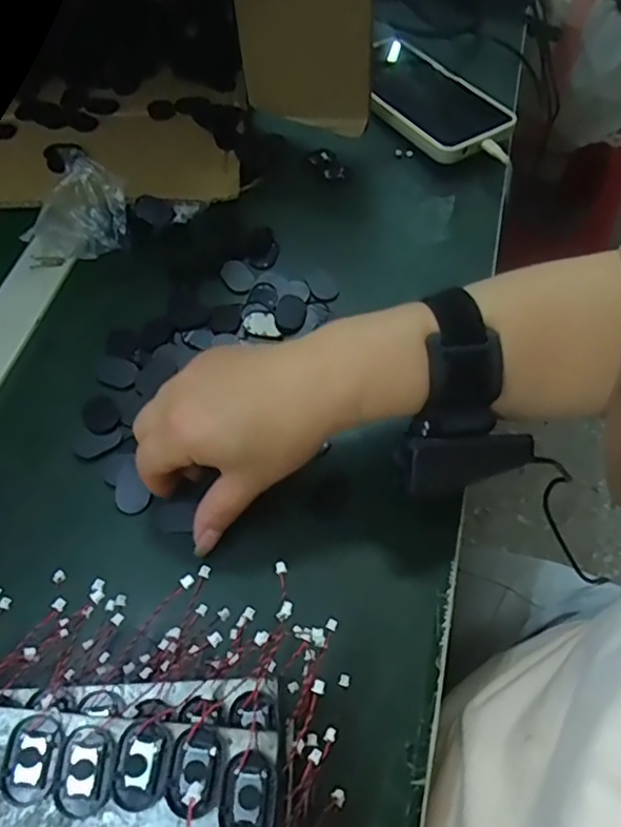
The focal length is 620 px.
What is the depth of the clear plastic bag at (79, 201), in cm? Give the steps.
Opposite edges: (73, 149), (73, 259)
Physical size: about 7.8 cm
Size in the image = 259 - 149 = 110 px
Depth = focal length * physical size / size in the image = 620 * 7.8 / 110 = 44.0 cm
